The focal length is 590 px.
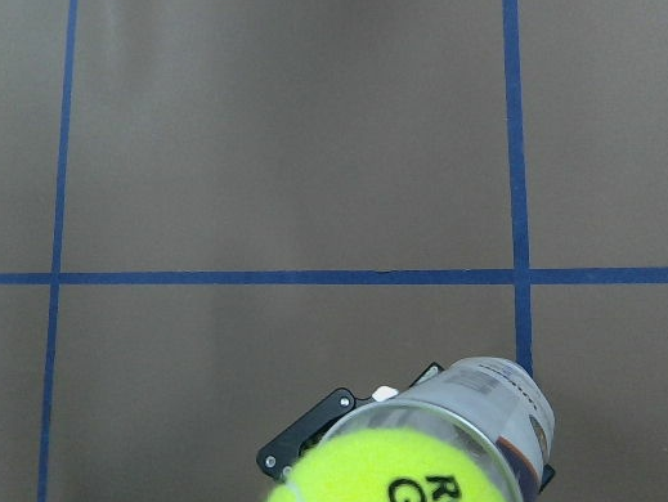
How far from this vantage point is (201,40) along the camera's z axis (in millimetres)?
496

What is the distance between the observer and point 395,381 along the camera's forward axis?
414 millimetres

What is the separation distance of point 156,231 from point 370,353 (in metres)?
0.209

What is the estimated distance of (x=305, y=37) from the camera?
0.460 m

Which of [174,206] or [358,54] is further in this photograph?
[174,206]

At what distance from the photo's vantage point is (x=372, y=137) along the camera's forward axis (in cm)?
43.4

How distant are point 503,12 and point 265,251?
0.798ft

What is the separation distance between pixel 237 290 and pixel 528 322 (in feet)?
0.711

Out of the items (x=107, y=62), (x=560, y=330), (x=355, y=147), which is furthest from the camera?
(x=107, y=62)

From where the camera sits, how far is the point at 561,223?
38.1cm

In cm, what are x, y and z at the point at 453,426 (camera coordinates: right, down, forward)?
(3.5, 5.1, 17.5)

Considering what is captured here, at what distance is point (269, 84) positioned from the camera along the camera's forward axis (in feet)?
1.537

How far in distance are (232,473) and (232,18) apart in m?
0.361

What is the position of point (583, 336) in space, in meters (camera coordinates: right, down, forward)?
(0.156, 0.053, 0.372)

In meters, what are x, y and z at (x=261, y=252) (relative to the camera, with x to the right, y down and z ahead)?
(-0.056, 0.001, 0.459)

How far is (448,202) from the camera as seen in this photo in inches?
16.13

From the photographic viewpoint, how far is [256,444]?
1.467ft

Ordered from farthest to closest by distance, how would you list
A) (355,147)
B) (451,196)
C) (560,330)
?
(355,147) > (451,196) > (560,330)

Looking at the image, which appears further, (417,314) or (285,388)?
(285,388)

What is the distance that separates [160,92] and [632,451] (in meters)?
0.443

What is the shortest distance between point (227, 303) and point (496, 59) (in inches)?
10.55

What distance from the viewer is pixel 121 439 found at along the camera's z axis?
0.493 meters

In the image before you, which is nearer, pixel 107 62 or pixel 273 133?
pixel 273 133
